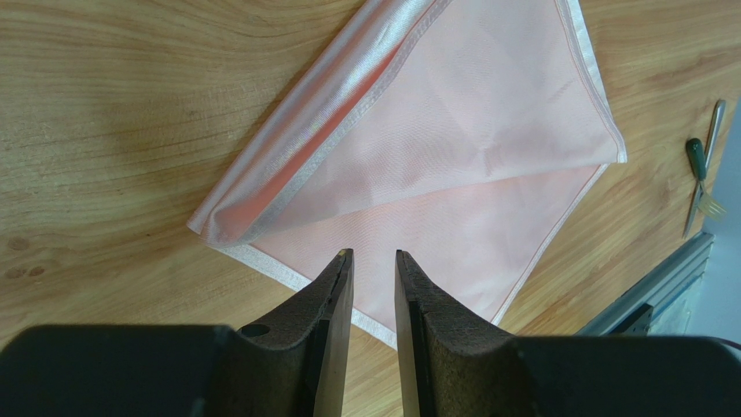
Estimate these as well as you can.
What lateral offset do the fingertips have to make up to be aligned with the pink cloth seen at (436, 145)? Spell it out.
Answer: right: three centimetres
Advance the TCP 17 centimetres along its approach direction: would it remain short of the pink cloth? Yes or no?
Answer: no
